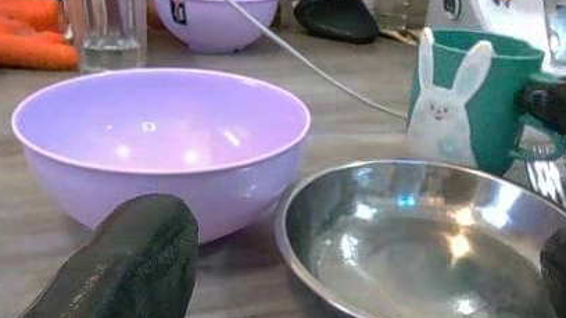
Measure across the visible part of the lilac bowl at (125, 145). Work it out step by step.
True span ≈ 13.0 cm
Endpoints: (14, 131), (297, 167)
Apparent span = √((297 − 14)² + (167 − 131)²) = 285 px
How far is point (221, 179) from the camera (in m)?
0.24
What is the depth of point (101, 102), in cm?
31.7
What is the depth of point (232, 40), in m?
0.61
